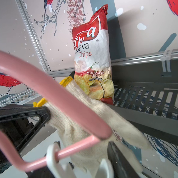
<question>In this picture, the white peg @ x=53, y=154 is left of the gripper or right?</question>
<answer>left</answer>
